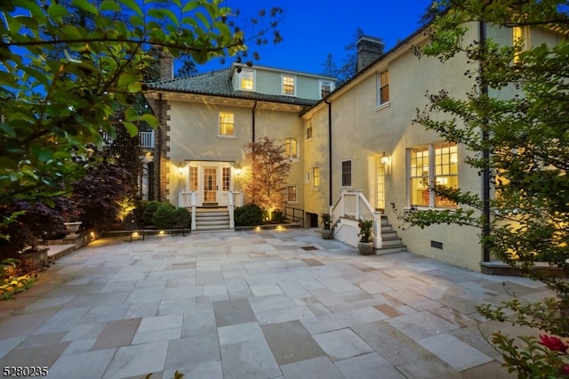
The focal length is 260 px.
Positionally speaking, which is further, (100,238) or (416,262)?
(100,238)

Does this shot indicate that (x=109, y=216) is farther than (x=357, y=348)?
Yes

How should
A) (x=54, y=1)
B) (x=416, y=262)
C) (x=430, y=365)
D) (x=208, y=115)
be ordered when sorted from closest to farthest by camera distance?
(x=54, y=1) → (x=430, y=365) → (x=416, y=262) → (x=208, y=115)

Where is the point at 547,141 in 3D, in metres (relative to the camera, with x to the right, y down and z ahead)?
(1.55, -0.28, 1.55)

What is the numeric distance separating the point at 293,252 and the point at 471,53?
21.4ft

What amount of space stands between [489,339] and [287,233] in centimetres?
828

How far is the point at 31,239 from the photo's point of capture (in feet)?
16.6

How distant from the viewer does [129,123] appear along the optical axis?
102 cm

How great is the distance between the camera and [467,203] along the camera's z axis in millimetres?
2020

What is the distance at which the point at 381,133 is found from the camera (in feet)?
28.6

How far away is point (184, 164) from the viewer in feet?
42.1

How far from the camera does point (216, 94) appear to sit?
1267cm

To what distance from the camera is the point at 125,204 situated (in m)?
10.6

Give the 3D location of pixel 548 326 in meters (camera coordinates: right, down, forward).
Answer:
(1.47, 0.76, 1.46)

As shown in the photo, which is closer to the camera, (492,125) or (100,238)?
(492,125)

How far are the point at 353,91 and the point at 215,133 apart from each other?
6971 mm

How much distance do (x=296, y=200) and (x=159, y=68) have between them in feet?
34.7

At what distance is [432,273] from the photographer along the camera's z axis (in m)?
5.62

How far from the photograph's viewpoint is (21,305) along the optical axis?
4.05m

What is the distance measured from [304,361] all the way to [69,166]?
8.83 ft

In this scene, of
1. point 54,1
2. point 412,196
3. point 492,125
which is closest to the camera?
point 54,1

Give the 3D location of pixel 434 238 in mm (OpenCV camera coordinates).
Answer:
(3903, 1286, 6875)

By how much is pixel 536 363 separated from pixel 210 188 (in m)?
13.4
